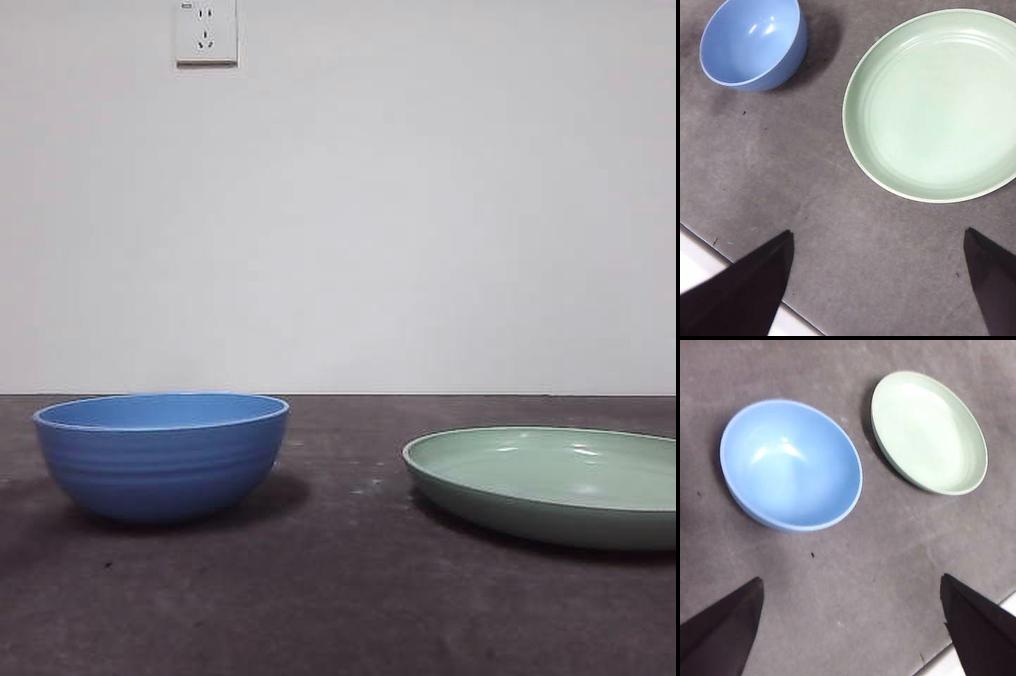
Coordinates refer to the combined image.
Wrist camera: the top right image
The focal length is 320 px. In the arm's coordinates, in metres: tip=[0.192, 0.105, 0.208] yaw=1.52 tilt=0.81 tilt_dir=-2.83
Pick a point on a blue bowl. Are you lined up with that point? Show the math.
Blue bowl: at (752, 37)
Spot straight below the gripper: (951, 269)
Offset right in the image ≈ -0.233 m
Offset up in the image ≈ 0.289 m
Image right, in the arm's axes = (cos(yaw), sin(yaw)) = (cos(1.52), sin(1.52)) = (0.051, 0.999)
Image up, in the arm's axes = (-sin(yaw), cos(yaw)) = (-0.999, 0.051)
Move = offset right × image right + offset up × image up = -0.233 × (0.051, 0.999) + 0.289 × (-0.999, 0.051) = (-0.301, -0.218) m
Goal = tip + move = (0.192, 0.105) + (-0.301, -0.218) = (-0.109, -0.113) m
Distance to move = √((-0.301)² + (-0.218)²) = 0.372 m
Lined up (within 0.02 m)? 0.372 ≥ 0.02, so no
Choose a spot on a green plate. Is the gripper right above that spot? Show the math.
Green plate: at (951, 103)
Spot straight below the gripper: (951, 269)
Offset right in the image ≈ 0.013 m
Offset up in the image ≈ 0.161 m
Image right, in the arm's axes = (cos(yaw), sin(yaw)) = (cos(1.52), sin(1.52)) = (0.051, 0.999)
Image up, in the arm's axes = (-sin(yaw), cos(yaw)) = (-0.999, 0.051)
Move = offset right × image right + offset up × image up = 0.013 × (0.051, 0.999) + 0.161 × (-0.999, 0.051) = (-0.160, 0.021) m
Goal = tip + move = (0.192, 0.105) + (-0.160, 0.021) = (0.032, 0.126) m
Distance to move = √((-0.160)² + 0.021²) = 0.161 m
Lined up (within 0.02 m)? 0.161 ≥ 0.02, so no
